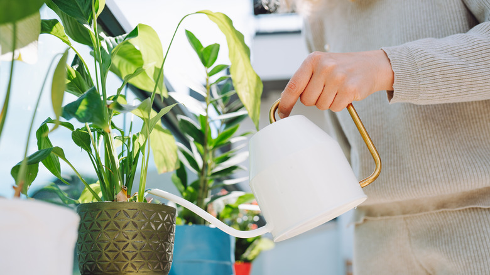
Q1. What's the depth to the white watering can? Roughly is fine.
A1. About 734 mm.

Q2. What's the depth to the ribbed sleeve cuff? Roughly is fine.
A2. About 871 mm.

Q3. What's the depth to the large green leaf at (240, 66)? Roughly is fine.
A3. About 928 mm.

